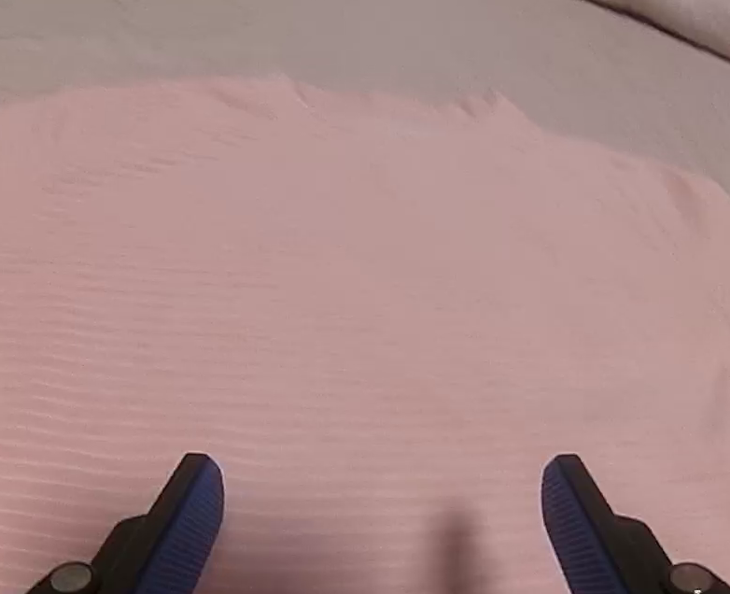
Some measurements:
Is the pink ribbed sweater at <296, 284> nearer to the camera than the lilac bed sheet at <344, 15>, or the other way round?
the pink ribbed sweater

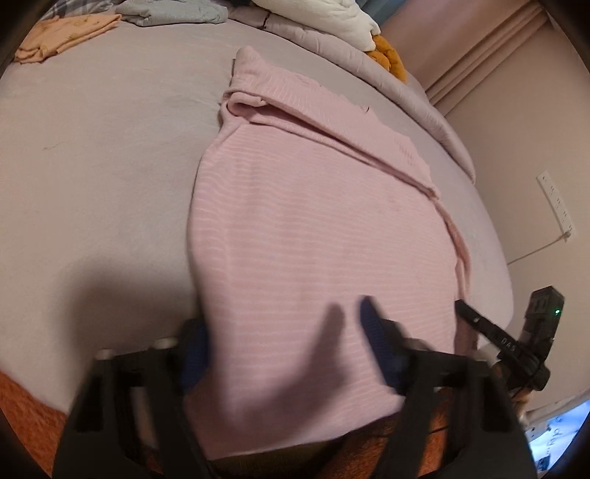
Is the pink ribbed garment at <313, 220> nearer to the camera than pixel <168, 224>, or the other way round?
pixel <168, 224>

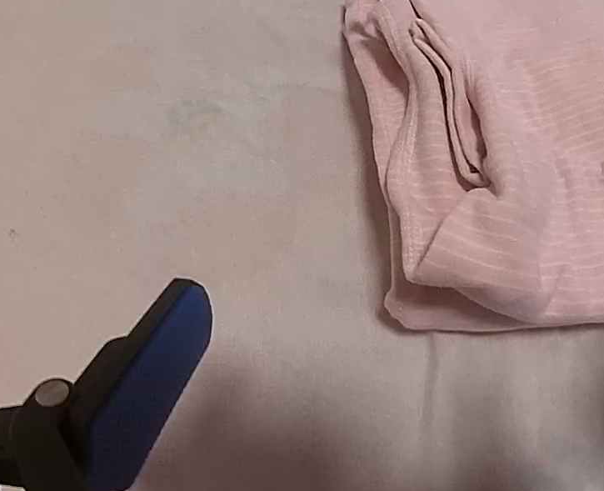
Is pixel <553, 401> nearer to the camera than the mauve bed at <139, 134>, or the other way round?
pixel <553, 401>

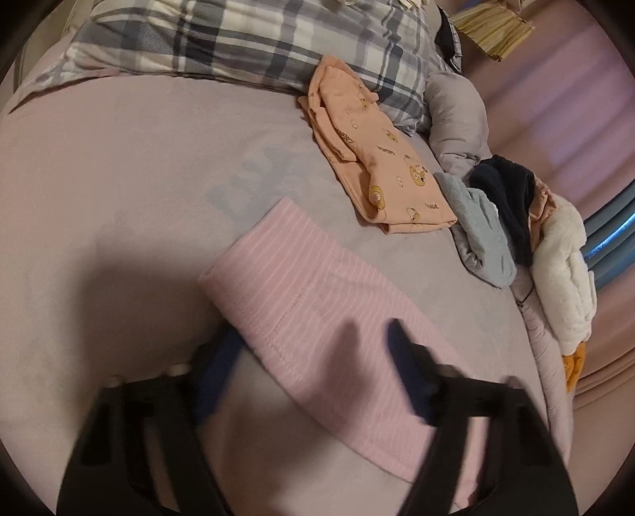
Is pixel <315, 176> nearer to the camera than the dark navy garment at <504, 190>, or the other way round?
pixel <315, 176>

